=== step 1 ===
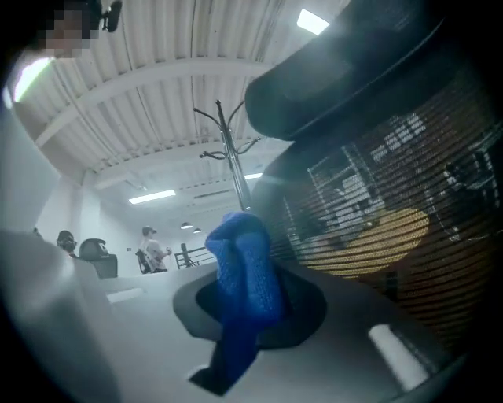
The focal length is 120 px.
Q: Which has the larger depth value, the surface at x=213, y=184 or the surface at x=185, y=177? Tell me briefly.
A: That would be the surface at x=213, y=184.
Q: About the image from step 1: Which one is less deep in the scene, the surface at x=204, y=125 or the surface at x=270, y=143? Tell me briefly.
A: the surface at x=204, y=125
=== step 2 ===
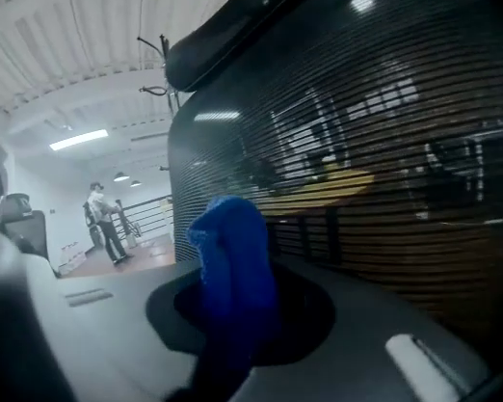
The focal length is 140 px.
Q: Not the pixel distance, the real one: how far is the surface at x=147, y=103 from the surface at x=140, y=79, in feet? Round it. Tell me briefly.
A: Somewhere around 3 ft.
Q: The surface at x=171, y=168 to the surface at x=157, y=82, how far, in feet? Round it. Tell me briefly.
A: Straight line: 8 ft.
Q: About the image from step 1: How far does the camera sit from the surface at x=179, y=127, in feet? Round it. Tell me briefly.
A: Depth: 6 ft.
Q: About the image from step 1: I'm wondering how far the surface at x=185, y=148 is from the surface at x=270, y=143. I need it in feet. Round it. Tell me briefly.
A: Roughly 6 ft in a straight line.
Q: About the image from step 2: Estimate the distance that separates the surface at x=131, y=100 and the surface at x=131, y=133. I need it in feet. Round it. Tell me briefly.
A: I'd say 5 ft.
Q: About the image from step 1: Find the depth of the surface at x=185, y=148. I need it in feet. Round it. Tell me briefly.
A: It's roughly 7 ft from the lens.
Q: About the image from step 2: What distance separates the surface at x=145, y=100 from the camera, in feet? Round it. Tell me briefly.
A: 7 ft or so.
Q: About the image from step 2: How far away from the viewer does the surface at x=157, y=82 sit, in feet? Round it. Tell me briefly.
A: 5 ft or so.
